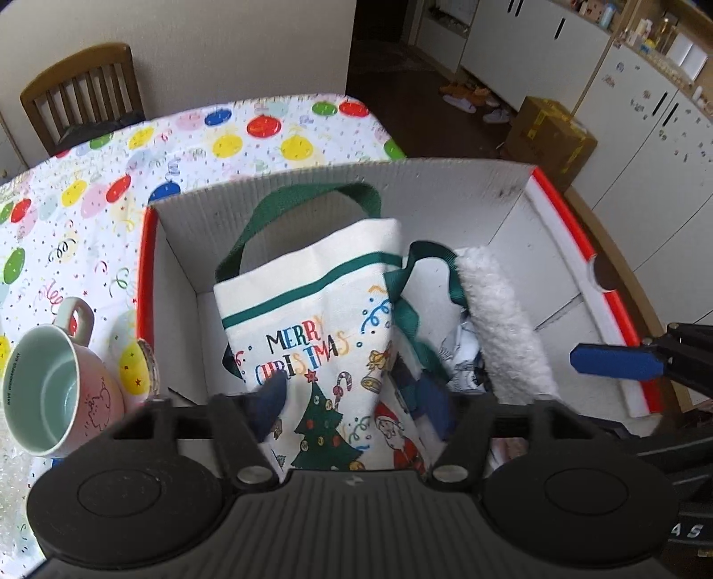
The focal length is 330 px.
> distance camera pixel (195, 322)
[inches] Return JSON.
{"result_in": 9.0}
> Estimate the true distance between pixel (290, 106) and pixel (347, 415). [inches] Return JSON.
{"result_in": 15.7}
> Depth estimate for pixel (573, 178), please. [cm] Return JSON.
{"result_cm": 140.2}
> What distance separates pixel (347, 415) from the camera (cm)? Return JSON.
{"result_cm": 15.3}
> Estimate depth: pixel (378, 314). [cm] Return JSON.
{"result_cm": 16.0}
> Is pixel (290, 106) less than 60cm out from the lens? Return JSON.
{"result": true}
